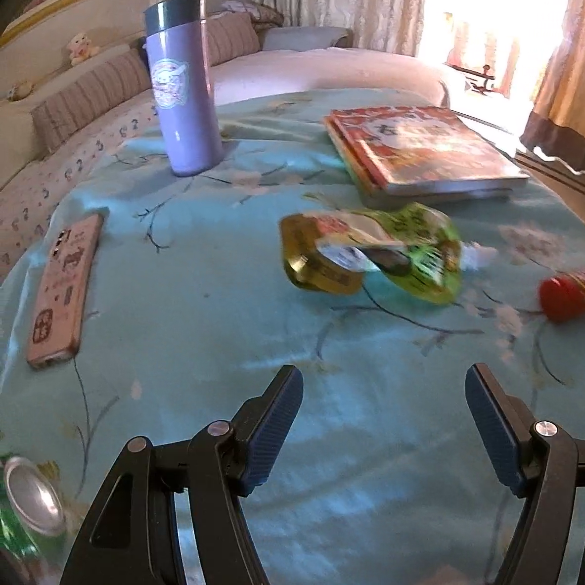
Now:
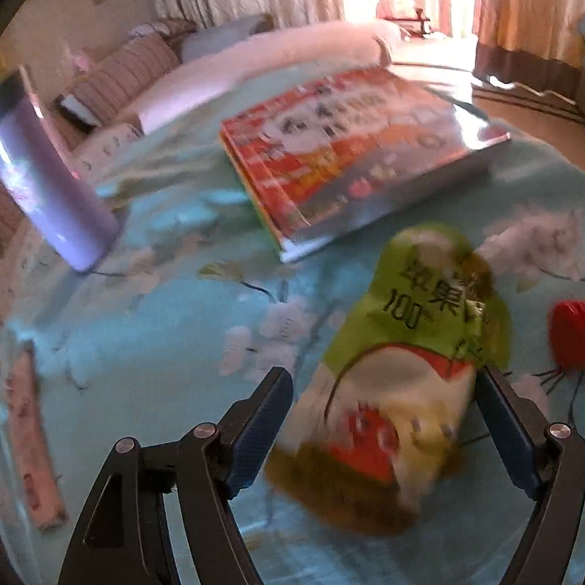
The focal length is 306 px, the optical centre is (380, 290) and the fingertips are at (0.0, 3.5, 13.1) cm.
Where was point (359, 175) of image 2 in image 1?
[429, 170]
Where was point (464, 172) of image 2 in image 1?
[492, 191]
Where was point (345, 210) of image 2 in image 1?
[420, 183]
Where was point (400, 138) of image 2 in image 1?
[457, 158]
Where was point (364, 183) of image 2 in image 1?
[432, 174]
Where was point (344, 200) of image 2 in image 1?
[420, 179]
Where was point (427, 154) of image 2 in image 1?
[472, 171]
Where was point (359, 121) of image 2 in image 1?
[432, 141]
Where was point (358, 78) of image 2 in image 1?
[433, 113]
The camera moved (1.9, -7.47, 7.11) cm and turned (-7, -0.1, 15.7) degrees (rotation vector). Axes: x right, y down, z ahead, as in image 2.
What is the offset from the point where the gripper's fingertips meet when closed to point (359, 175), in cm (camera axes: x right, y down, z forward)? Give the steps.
Match in image 1: (429, 170)
Lens distortion: too large to triangulate
Depth: about 15.1 cm
Right of the camera: about -1.1 cm
Down from the camera: about -6.0 cm
From the fingertips = (right, down, depth) - fingertips = (-1.1, -6.0, 15.1) - (0.0, 3.5, 13.1) = (-1.1, -9.5, 2.0) cm
Would closing now pinch that exact spot? no
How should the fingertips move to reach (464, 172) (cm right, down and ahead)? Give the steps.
Match in image 1: (492, 191)
Lens distortion: too large to triangulate
Depth: about 17.4 cm
Right of the camera: about 5.1 cm
Down from the camera: about -7.3 cm
From the fingertips = (right, down, depth) - fingertips = (5.1, -7.3, 17.4) - (0.0, 3.5, 13.1) = (5.1, -10.8, 4.3) cm
Would closing now pinch that exact spot? no
